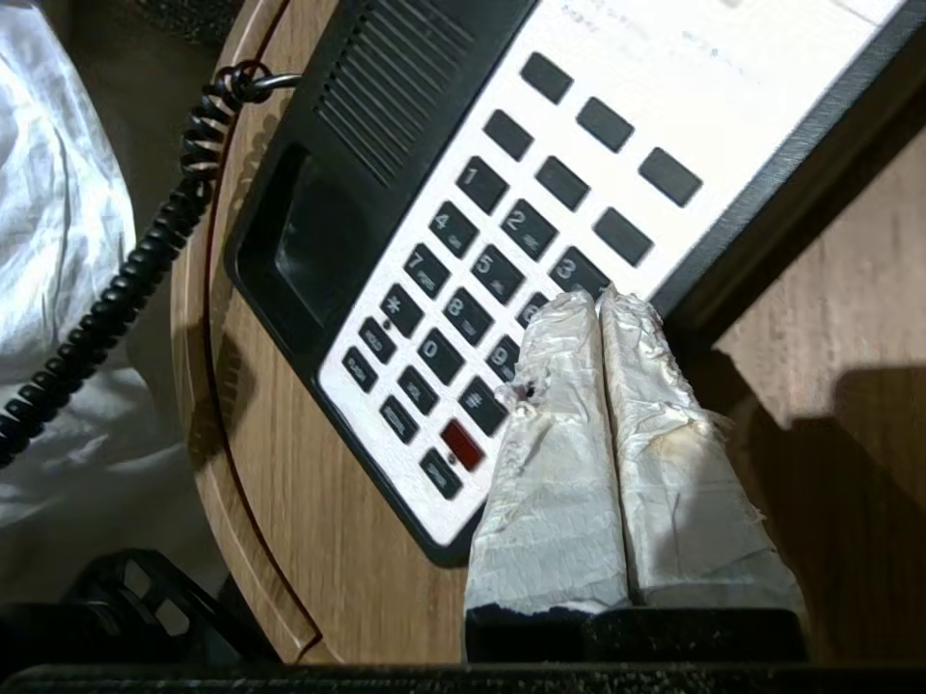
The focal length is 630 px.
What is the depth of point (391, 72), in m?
0.19
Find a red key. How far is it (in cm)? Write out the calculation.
Location: (465, 449)
Opposite edges: (446, 426), (477, 464)
Span in the image = √((477 - 446)² + (464 - 426)²) = 49 px
True span ≈ 1.5 cm
Depth = focal length × true span / span in the image = 630 × 1.5 / 49 = 19.3 cm
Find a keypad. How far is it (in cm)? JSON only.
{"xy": [465, 311], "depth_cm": 17.9}
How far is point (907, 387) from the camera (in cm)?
16.3
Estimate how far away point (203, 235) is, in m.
0.29
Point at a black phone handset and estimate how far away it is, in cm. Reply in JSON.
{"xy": [242, 85], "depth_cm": 26.4}
